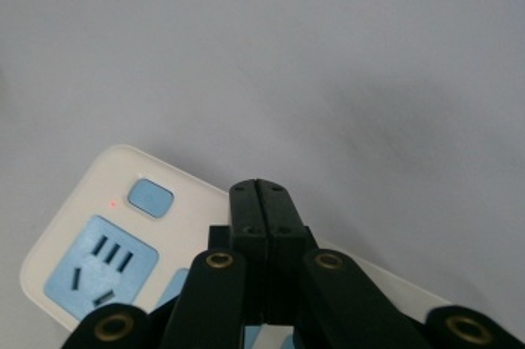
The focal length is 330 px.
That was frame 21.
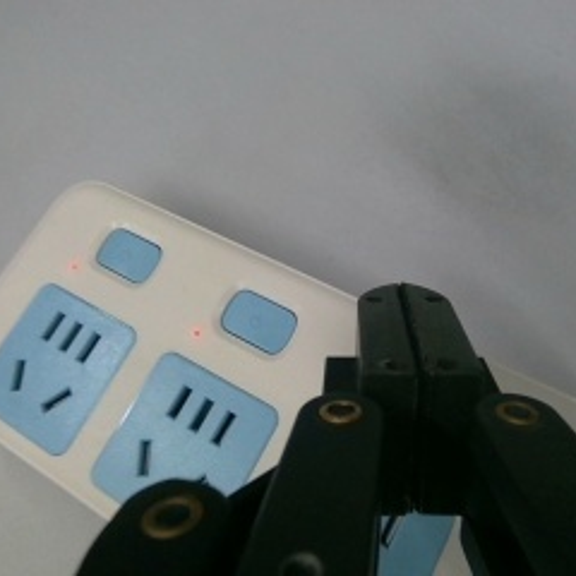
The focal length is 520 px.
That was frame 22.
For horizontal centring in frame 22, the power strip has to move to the right.
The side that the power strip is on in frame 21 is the left.
